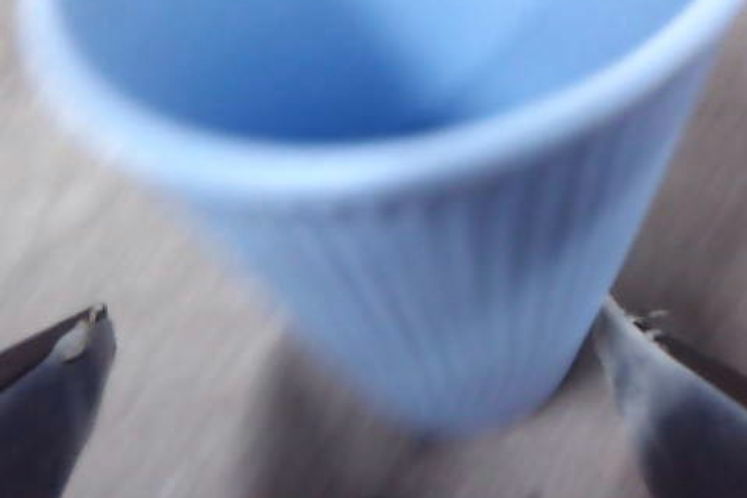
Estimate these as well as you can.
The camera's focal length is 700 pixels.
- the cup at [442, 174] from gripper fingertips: 3.3 inches
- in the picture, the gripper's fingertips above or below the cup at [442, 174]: below
